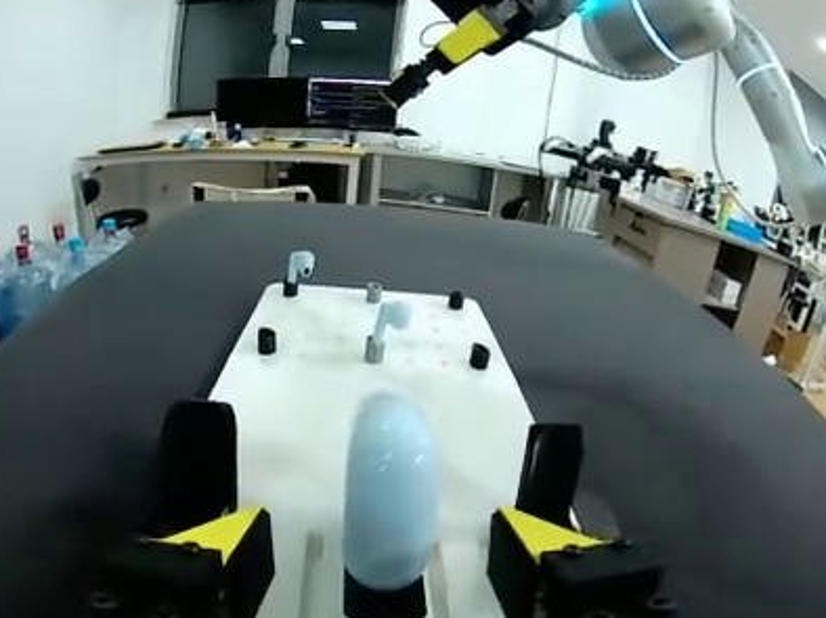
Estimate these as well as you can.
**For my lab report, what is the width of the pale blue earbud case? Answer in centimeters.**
2.2cm

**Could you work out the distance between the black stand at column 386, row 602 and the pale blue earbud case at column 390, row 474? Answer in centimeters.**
3.4cm

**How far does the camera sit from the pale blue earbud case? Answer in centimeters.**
9.7cm

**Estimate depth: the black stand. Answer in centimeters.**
9.6cm

